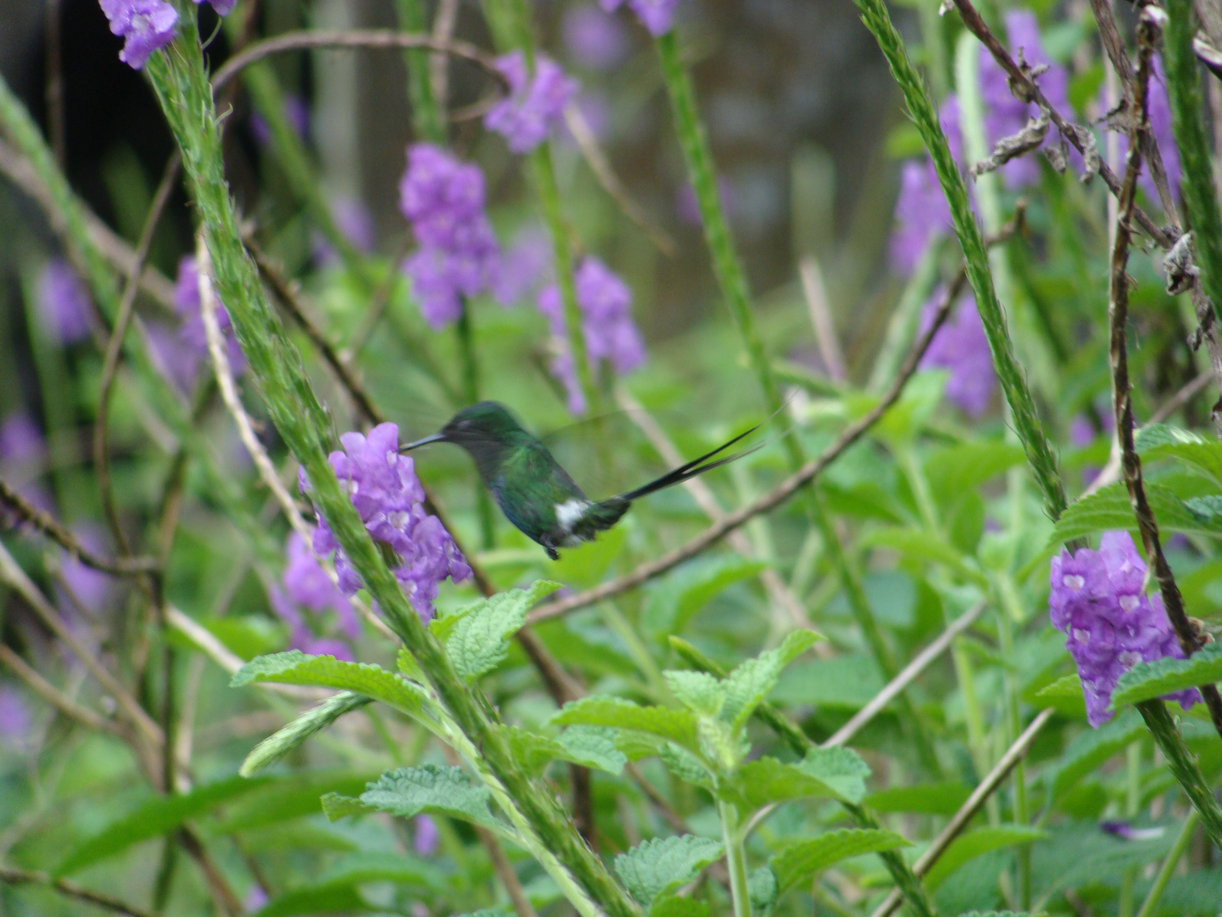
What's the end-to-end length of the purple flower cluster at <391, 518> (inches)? 1.6
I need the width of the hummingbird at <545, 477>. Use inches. 0.9
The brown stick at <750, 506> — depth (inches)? 19.7
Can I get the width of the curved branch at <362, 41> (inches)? 0.2
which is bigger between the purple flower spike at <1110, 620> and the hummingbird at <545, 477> hummingbird
